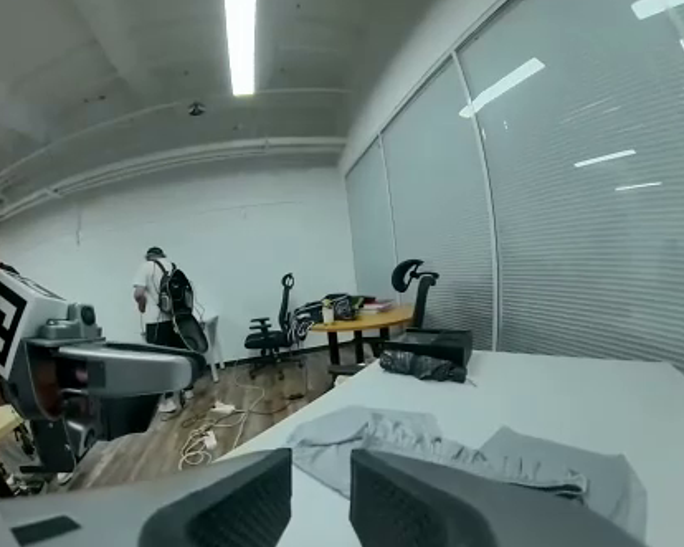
How far do you reckon the spot at pixel (346, 116) is from the pants seen at (493, 453)? 11.5 ft.
From the camera's point of view, which is nearer: the pants seen at (493, 453) or the spot at pixel (299, 266)? The pants seen at (493, 453).
What's the camera's distance to the spot at pixel (187, 225)? 9.4 ft.
Tell me whether the spot at pixel (346, 116) is closer to the camera than the spot at pixel (402, 161). Nope.
Determine whether the spot at pixel (385, 298) or the spot at pixel (339, 182) is closer to the camera. The spot at pixel (385, 298).
How far from the camera would you say the spot at pixel (124, 240) is? 8.5 ft.
dist the spot at pixel (124, 240) to the spot at pixel (385, 298)? 10.8 ft.
